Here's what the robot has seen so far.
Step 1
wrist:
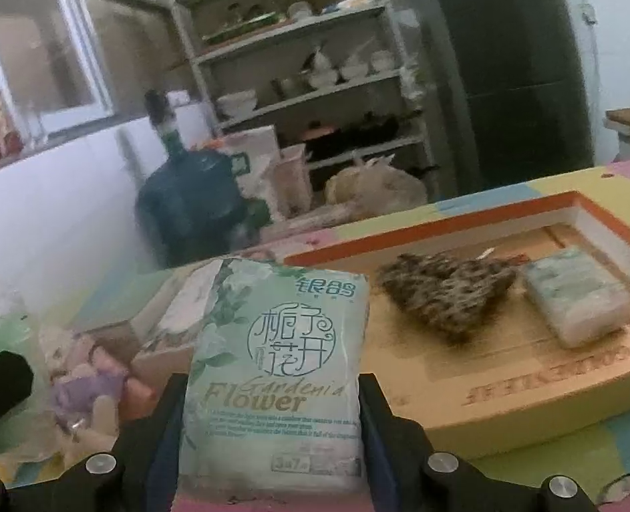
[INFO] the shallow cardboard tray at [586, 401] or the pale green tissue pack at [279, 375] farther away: the shallow cardboard tray
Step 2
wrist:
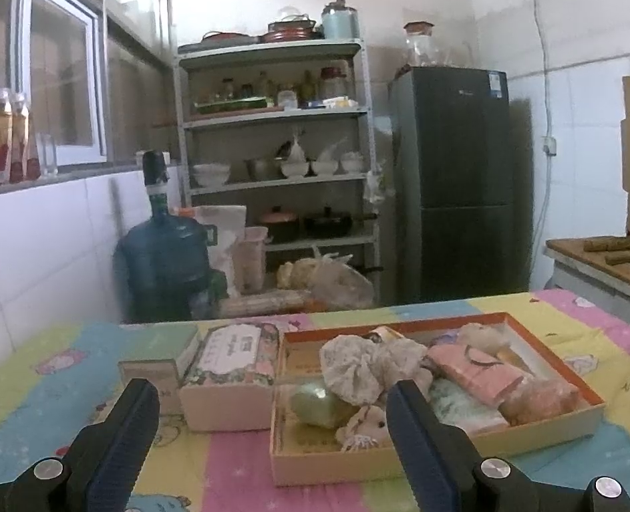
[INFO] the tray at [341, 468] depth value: 28.1 cm
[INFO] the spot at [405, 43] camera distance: 233.4 cm
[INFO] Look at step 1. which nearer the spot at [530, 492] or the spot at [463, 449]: the spot at [530, 492]
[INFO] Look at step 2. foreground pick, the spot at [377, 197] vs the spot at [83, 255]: the spot at [83, 255]
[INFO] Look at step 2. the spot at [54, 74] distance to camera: 92.2 cm
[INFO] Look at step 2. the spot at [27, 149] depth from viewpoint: 64.0 cm
